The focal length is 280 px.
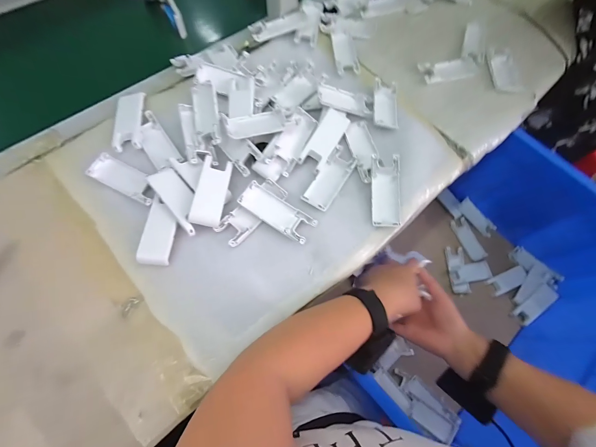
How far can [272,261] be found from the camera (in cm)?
36.9

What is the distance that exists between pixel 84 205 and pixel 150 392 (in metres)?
0.251

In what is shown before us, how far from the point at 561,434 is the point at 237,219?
1.484 feet

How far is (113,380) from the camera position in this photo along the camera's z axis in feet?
1.026

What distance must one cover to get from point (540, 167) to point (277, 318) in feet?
1.784

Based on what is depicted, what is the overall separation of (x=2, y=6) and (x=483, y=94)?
34.38 inches

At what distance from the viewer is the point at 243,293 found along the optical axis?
0.354m

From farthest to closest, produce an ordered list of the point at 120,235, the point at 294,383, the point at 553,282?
the point at 553,282, the point at 120,235, the point at 294,383

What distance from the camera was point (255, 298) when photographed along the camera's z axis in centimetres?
35.4

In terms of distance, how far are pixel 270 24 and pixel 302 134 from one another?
0.792 ft

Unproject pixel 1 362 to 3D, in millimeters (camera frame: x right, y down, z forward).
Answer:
(-326, 152, 304)

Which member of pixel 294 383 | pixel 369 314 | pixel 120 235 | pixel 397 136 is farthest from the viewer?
pixel 397 136

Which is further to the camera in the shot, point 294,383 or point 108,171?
point 108,171

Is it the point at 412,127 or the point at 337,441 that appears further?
the point at 412,127

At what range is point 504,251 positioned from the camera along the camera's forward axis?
2.161ft

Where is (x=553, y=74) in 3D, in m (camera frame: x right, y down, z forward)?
(0.443, -0.259, 0.480)

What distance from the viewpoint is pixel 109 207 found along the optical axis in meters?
0.370

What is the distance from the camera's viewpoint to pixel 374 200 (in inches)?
15.46

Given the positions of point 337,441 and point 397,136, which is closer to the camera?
point 337,441

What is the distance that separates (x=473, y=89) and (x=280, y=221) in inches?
15.79

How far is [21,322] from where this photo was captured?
12.55 inches

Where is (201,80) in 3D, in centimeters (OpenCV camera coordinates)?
(-14.4, -21.3, 41.3)

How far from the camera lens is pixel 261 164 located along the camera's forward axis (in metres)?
0.385
